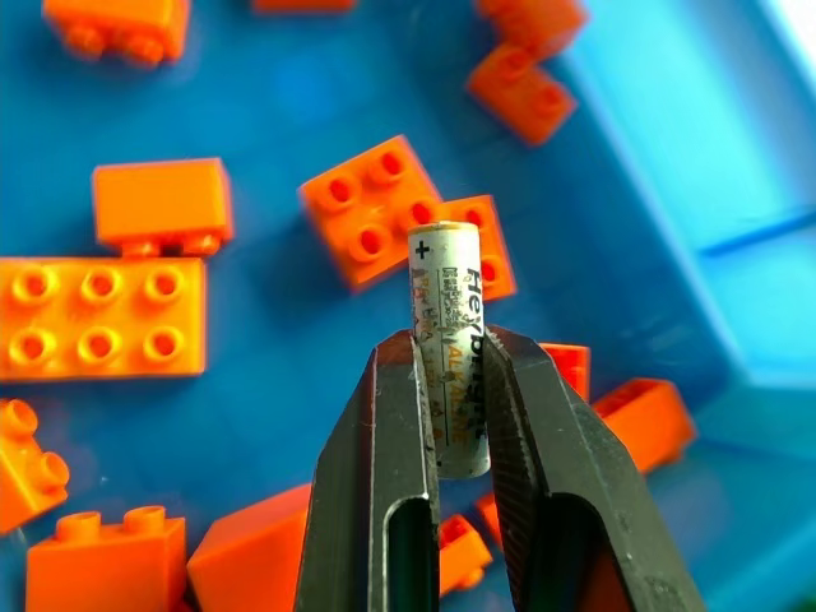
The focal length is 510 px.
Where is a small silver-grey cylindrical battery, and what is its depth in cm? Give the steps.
Position in the image: (449, 344)
Endpoints: (442, 222), (459, 477)
Span in the image = sqrt((459 - 442)^2 + (477 - 222)^2) = 256 px
Actual span ≈ 4.8 cm
Depth = focal length * actual span / span in the image = 510 * 4.8 / 256 = 9.6 cm
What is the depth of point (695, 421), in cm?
15.1
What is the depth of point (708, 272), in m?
0.159
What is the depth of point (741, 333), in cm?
15.6
